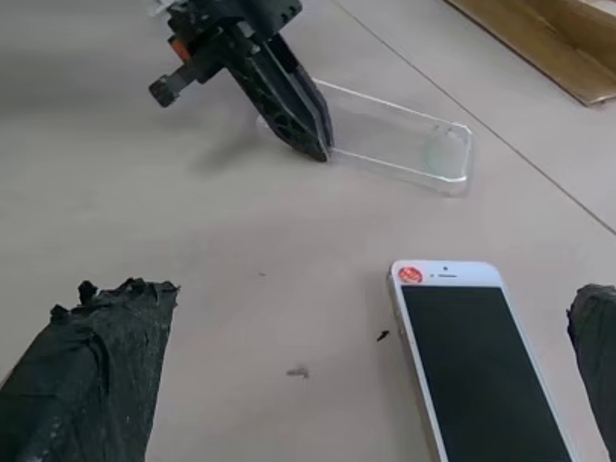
What is the distance between the camera and the point at (167, 179)?
The point at (167, 179) sits about 303mm away.

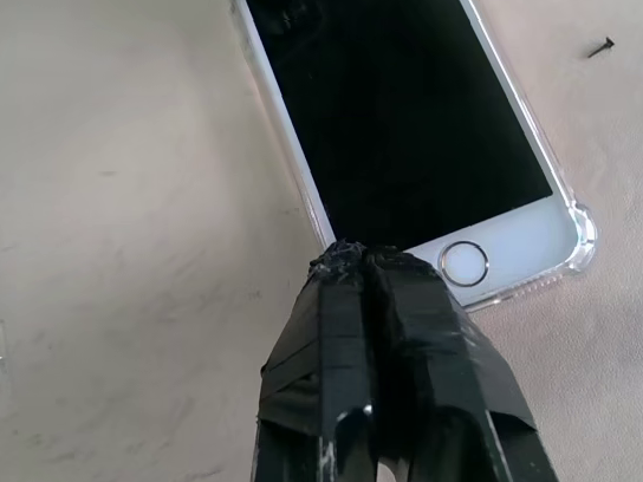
What is the distance between the camera and the point at (598, 423)?
The point at (598, 423) sits about 98mm away.

